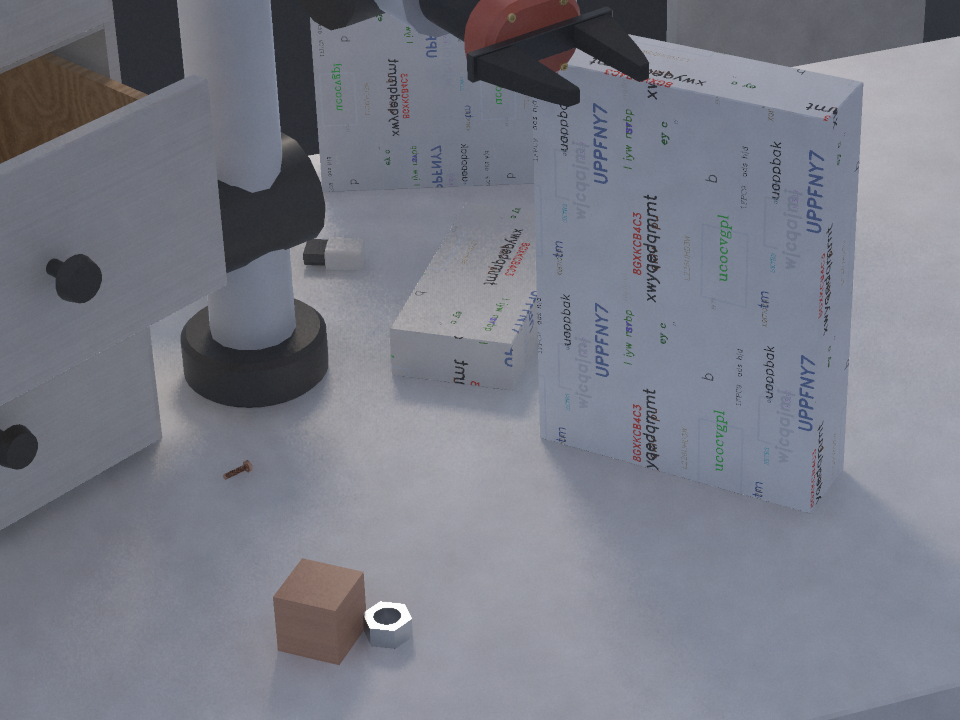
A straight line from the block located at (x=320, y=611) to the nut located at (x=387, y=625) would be 0.05 m long.
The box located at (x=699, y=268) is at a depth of 1.59 m.
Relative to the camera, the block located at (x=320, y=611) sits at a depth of 1.51 m.
